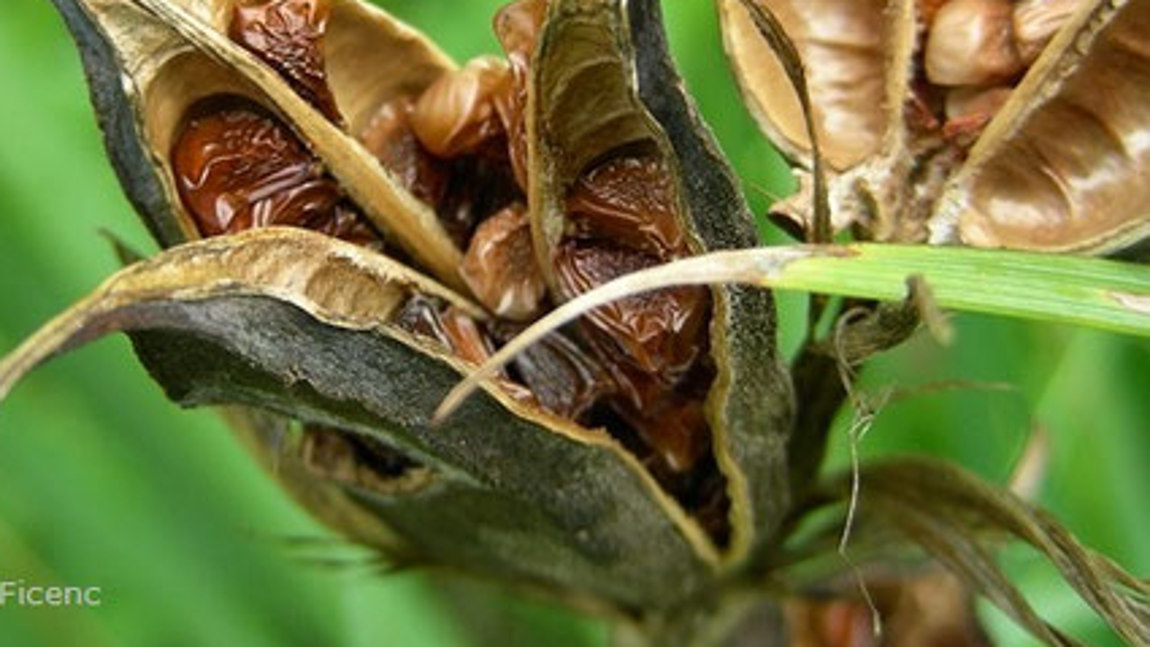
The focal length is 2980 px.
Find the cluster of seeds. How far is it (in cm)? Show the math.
Position in the image: (491, 234)
Edge pixels: (231, 33), (723, 483)
Size in the image = √((723 - 231)² + (483 - 33)²) = 667 px
Real size ≈ 2.4 cm
Depth = focal length × real size / size in the image = 2980 × 2.4 / 667 = 10.7 cm
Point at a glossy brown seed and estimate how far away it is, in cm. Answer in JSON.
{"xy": [258, 177], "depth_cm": 10.7}
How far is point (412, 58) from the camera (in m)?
0.111
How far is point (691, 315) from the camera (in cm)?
10.5
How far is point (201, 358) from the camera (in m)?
0.100
